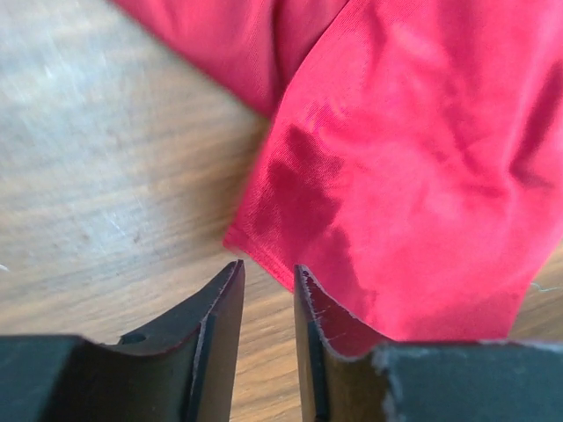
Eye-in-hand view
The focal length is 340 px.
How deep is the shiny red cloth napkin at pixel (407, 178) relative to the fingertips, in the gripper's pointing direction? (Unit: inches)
Still 2.4in.
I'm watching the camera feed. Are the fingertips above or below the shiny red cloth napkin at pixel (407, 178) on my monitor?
In the 2D image, the fingertips are below the shiny red cloth napkin at pixel (407, 178).
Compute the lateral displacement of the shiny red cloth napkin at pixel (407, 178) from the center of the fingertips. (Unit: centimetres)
That's 7.6cm right.
